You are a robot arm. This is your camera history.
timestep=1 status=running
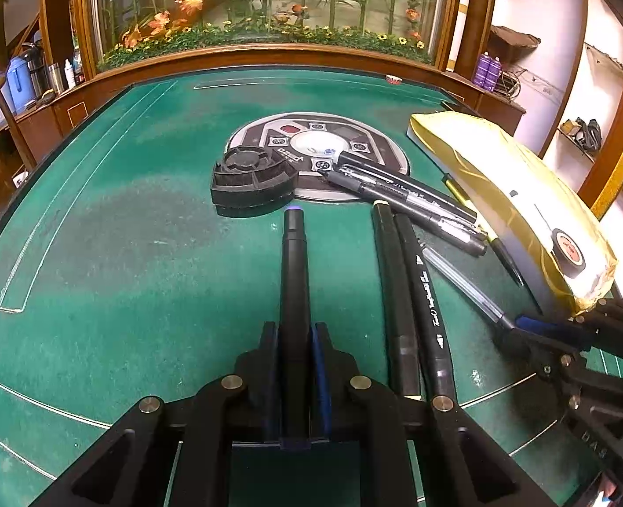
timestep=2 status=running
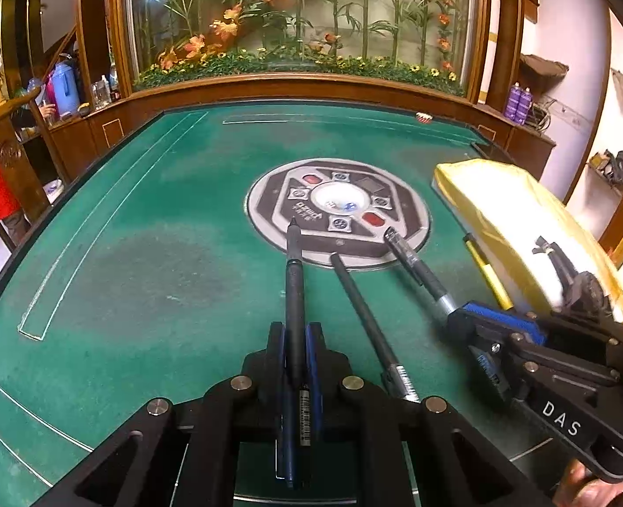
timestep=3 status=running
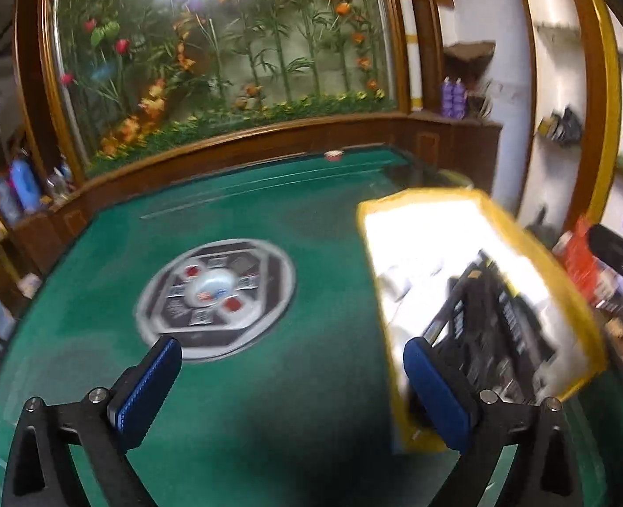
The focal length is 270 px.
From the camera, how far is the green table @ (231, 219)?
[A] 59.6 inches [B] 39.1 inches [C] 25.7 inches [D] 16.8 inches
D

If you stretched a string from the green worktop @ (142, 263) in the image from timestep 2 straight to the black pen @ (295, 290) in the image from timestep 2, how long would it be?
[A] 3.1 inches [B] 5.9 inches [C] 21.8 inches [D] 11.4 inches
B

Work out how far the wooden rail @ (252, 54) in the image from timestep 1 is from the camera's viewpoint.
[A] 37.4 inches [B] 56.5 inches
A

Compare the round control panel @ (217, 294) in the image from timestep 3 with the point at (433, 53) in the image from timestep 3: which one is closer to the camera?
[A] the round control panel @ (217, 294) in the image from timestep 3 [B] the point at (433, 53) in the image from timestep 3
A

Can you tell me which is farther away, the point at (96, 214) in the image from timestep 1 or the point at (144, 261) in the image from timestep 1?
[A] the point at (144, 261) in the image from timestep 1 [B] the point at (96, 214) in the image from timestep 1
B

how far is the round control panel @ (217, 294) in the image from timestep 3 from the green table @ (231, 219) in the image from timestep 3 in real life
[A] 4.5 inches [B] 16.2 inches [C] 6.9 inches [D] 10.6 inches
C

